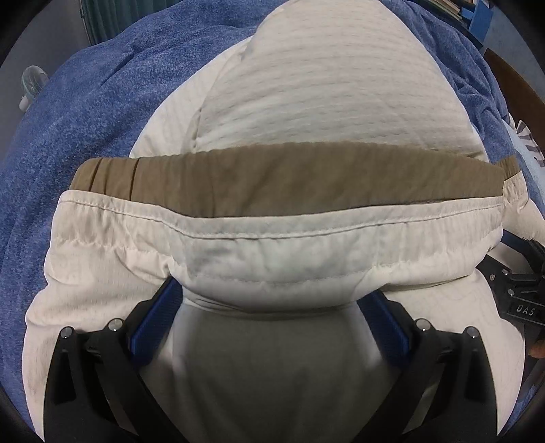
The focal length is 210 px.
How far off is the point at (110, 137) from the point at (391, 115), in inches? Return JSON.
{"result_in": 9.4}
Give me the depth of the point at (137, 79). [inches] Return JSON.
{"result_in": 6.3}
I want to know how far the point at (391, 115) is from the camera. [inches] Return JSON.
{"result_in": 4.0}
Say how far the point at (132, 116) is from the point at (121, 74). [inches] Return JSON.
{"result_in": 3.0}
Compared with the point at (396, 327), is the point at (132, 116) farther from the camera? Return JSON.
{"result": true}
